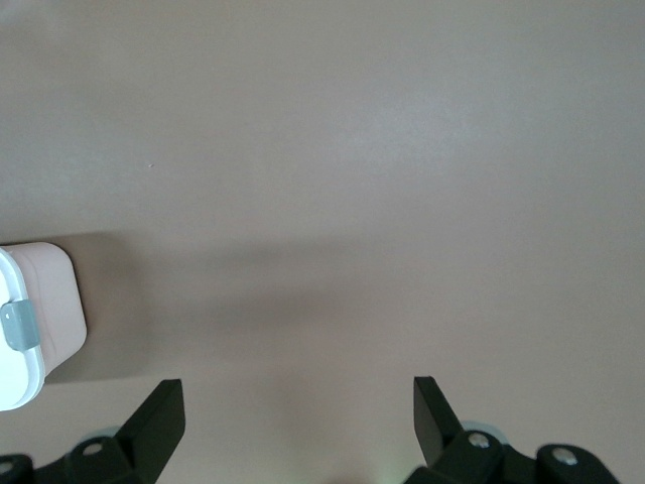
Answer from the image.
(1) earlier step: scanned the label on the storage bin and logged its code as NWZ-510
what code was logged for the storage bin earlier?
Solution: the code logged for the storage bin was NWZ-510.
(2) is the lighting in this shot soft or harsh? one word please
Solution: soft
(3) What's the z-distance of the clip seen at (17,329) from the camera?
Solution: 50.3cm
(4) Q: distance between the clip seen at (17,329) and the box seen at (46,301)?
Solution: 6.0cm
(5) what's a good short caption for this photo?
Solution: white container beside a robot gripper
(6) In this picture, how far from the camera is the box seen at (46,301)?
Solution: 55.6cm
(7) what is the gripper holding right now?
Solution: nothing, it's empty
